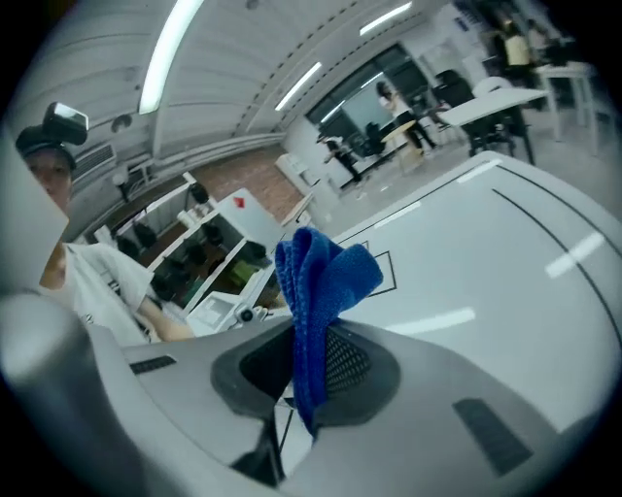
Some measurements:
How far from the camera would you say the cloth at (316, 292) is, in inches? It's roughly 3.7 inches from the lens.
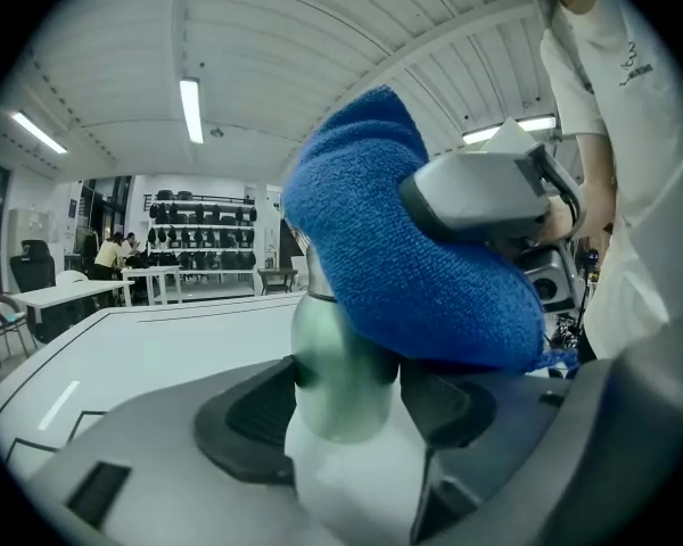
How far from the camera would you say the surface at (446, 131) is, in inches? It's roughly 72.2 inches from the lens.
